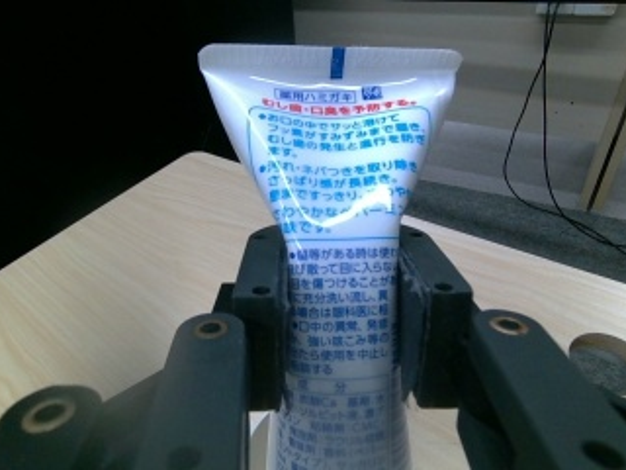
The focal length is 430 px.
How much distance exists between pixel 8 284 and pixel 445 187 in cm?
140.9

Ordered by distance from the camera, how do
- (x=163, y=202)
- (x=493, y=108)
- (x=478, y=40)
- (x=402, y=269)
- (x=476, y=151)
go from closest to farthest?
(x=402, y=269), (x=163, y=202), (x=478, y=40), (x=493, y=108), (x=476, y=151)

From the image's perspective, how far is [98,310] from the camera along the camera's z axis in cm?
40.4

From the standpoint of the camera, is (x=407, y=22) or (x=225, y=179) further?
(x=407, y=22)

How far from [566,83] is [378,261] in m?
1.335

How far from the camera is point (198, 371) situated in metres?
0.060

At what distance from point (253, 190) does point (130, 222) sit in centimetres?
15.5

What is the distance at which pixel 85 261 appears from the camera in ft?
1.522

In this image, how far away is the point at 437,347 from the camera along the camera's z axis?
7.8cm

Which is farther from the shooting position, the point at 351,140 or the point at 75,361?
the point at 75,361

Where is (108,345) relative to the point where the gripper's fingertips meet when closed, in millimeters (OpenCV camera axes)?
(-187, 92, 258)

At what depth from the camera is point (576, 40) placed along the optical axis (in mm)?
1093

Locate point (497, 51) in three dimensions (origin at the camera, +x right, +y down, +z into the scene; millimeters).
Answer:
(516, -512, 1198)

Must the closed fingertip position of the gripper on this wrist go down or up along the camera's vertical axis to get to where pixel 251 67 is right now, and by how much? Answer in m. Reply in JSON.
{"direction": "up", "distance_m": 0.043}

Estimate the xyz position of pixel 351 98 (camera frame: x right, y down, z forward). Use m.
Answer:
(0.008, -0.029, 0.092)

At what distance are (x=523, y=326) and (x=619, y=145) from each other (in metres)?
1.425

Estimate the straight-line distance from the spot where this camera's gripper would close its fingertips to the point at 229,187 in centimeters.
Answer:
44.9

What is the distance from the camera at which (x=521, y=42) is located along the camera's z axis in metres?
1.153

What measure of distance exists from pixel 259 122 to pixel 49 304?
42.5 cm

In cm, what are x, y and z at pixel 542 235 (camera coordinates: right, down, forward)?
(70.7, 0.3, 132.9)

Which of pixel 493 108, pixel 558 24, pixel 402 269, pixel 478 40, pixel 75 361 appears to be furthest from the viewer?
pixel 493 108

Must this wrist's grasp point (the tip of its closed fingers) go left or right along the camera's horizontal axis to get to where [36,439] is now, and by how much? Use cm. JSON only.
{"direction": "left", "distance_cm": 3.9}

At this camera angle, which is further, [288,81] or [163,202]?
[163,202]

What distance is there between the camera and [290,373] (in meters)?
0.090

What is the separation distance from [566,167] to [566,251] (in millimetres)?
261

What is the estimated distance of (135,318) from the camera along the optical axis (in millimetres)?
391

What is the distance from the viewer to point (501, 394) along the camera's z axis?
0.059 meters
